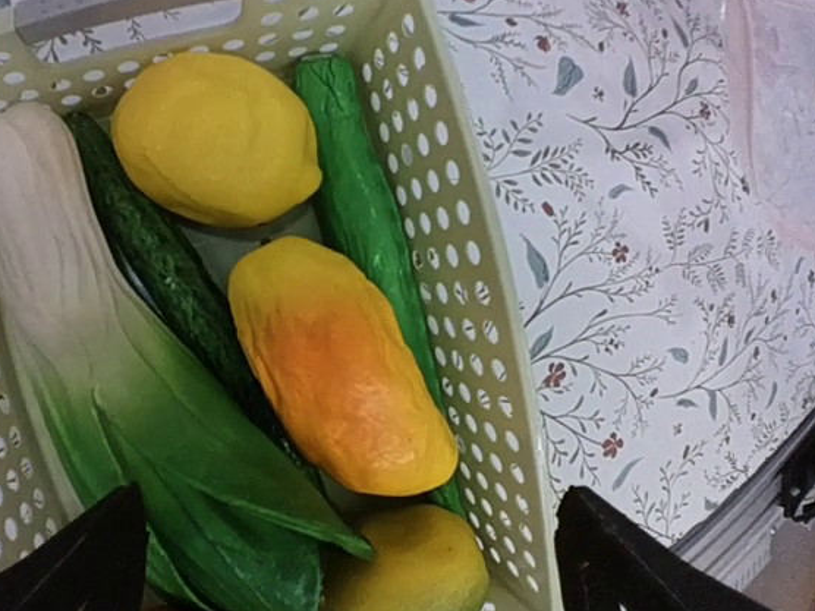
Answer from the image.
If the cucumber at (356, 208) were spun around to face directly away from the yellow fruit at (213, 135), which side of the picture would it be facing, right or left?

right

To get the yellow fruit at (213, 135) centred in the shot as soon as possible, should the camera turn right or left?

left

